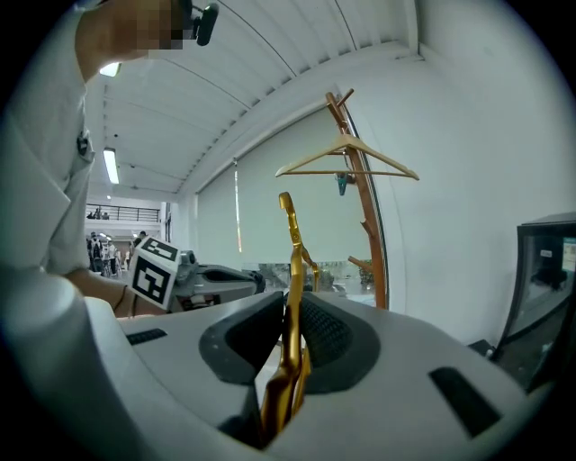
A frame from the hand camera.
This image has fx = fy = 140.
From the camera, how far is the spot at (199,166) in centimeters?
around 243cm
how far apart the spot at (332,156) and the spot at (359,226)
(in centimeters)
around 71cm
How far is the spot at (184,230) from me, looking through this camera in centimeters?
around 315cm
